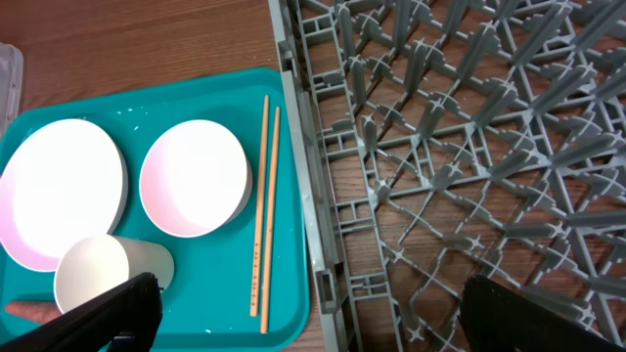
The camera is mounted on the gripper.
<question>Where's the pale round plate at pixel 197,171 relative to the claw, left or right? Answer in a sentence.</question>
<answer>I'd say left.</answer>
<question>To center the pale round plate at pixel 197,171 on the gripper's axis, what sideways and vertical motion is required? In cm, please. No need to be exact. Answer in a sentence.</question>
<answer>It's 13 cm to the left and 8 cm down in the gripper's frame.</answer>
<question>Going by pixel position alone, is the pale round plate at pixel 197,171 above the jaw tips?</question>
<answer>Yes.</answer>
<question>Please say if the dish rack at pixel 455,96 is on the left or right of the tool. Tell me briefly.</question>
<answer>Hmm, right.</answer>
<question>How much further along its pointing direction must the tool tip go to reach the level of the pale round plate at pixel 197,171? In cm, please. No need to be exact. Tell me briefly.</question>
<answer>26 cm along the approach axis.</answer>
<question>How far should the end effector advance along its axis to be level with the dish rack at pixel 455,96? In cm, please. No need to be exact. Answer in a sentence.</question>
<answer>The dish rack at pixel 455,96 is 26 cm ahead.</answer>
